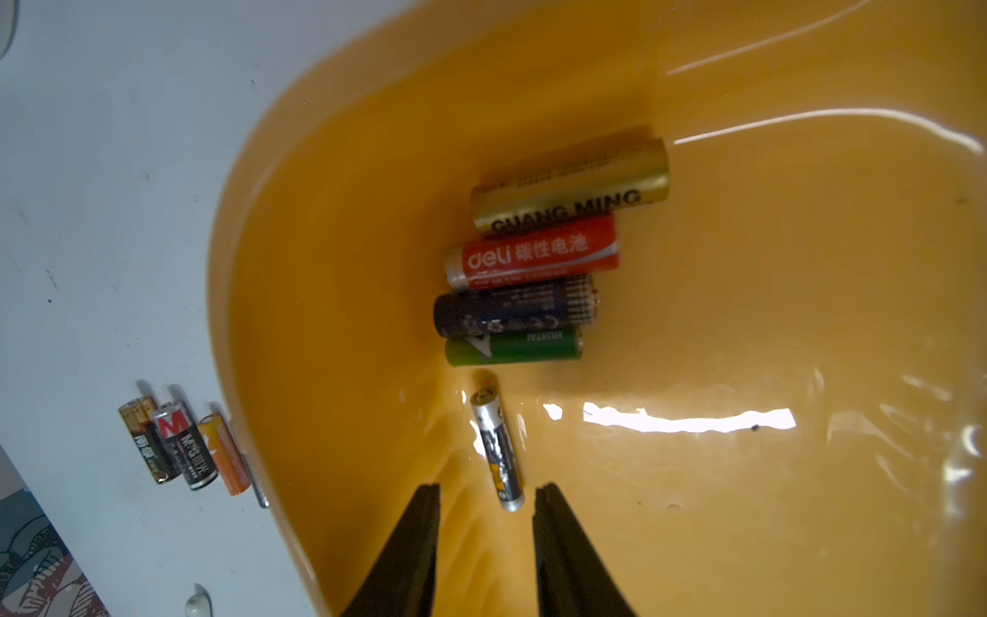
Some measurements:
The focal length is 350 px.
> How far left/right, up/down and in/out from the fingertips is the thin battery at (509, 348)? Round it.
right: 1 cm, up: 3 cm and forward: 2 cm
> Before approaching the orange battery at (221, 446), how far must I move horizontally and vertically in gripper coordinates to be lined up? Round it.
left: 14 cm and down: 6 cm
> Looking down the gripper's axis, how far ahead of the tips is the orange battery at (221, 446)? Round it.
7 cm
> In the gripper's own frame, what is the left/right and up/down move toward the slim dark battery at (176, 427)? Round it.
left: 17 cm and down: 5 cm
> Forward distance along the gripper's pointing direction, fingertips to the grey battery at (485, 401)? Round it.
3 cm
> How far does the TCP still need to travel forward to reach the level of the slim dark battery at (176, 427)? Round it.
8 cm
